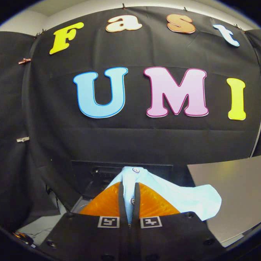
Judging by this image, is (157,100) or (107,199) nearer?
(107,199)

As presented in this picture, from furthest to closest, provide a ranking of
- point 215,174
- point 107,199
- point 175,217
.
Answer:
point 215,174 → point 107,199 → point 175,217

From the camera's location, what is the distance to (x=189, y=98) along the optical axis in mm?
625

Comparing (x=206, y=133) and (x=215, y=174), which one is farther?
(x=206, y=133)

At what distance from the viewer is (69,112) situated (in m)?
0.727

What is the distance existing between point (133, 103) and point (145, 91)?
97 millimetres

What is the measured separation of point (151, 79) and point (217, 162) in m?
0.556

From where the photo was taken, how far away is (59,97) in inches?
28.04

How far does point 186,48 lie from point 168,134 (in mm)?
612

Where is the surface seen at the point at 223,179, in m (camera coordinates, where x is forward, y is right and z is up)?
(0.252, 0.252, -0.151)

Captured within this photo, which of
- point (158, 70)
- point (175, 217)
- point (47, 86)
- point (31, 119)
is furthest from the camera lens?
point (31, 119)

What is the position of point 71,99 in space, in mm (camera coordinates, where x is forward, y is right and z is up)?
(706, -367, 222)

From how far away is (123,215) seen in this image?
71 mm

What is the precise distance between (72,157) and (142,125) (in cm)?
55.2

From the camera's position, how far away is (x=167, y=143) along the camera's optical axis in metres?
0.703

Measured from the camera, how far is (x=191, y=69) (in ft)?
1.899

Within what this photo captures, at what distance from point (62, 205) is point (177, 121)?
1.459 m

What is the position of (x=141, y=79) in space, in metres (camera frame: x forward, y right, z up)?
(0.635, 0.058, 0.318)

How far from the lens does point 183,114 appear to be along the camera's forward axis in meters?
0.654

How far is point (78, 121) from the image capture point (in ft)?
2.406

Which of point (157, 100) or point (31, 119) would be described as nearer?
point (157, 100)

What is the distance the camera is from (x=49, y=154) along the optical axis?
843 mm

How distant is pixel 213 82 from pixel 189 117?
0.974ft
